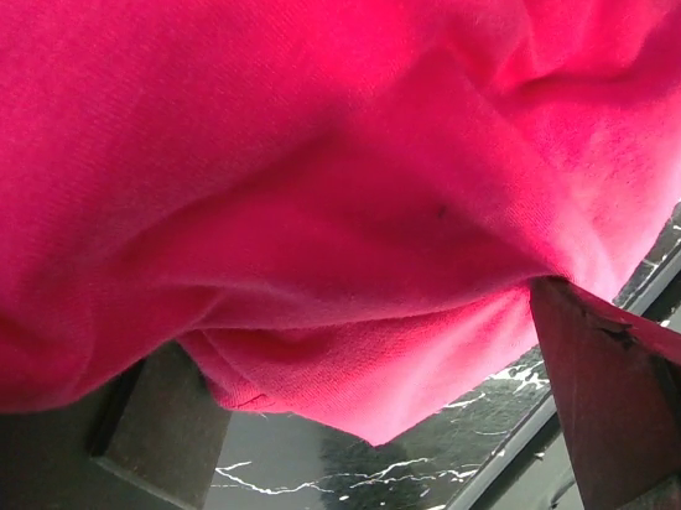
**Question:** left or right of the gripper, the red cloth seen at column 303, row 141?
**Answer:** Left

